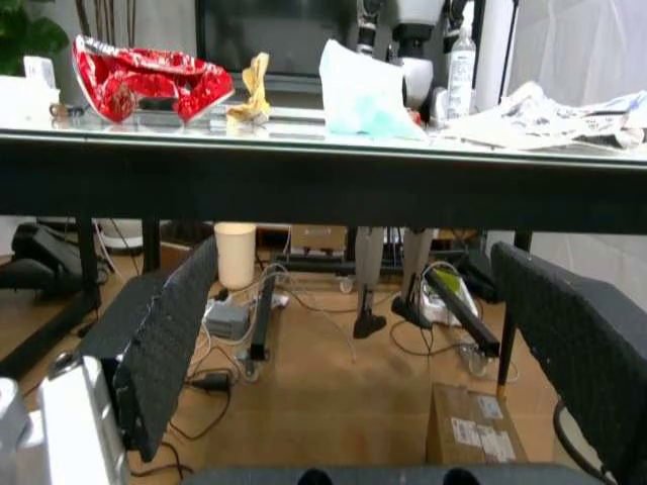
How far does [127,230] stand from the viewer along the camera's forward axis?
86.31 inches

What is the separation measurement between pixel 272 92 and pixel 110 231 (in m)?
1.318

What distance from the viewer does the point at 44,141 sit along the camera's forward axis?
21.0 centimetres

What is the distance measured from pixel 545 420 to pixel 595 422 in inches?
56.31

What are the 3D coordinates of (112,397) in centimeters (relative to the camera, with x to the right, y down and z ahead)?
(-4.5, 2.4, 6.9)

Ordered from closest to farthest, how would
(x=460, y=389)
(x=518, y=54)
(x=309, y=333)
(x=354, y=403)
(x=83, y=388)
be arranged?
(x=83, y=388) → (x=460, y=389) → (x=354, y=403) → (x=309, y=333) → (x=518, y=54)

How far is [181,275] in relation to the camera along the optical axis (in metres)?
0.095

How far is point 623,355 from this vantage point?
73 millimetres

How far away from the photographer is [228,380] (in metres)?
1.261

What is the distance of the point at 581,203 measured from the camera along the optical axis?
24.8 cm

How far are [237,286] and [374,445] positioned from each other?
42.81 inches

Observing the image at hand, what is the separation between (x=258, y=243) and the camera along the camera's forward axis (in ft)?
8.006

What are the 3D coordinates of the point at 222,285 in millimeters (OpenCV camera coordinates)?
(-582, 174, 1910)

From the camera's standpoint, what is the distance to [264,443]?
1.063 metres

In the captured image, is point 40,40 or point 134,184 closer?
point 134,184

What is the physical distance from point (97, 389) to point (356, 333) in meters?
1.266

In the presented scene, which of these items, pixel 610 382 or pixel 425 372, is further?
pixel 425 372

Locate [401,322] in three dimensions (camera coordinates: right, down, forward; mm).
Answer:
(415, 303, 1720)

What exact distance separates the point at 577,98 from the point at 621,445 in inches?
77.94

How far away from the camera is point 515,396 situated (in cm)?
131.1

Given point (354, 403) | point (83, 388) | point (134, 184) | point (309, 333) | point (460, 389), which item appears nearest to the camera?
point (83, 388)

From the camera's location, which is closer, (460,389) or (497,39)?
(460,389)

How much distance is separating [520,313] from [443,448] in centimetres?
82.4
